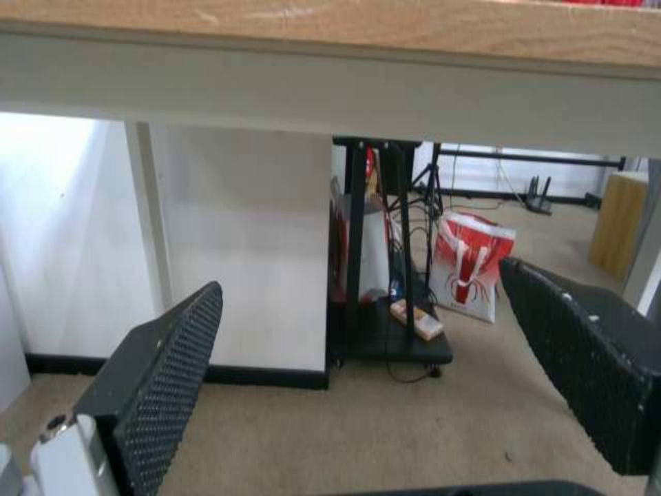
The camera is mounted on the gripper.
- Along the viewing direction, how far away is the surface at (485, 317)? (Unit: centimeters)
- About 141.2 cm
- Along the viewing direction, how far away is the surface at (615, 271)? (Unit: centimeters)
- About 189.9 cm
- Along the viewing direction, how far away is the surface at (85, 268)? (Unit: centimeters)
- About 94.5 cm
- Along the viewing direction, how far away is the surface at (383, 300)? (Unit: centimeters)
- About 131.8 cm
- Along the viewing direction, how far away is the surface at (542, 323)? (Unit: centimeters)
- About 9.7 cm
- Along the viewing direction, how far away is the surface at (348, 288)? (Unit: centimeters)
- About 108.9 cm
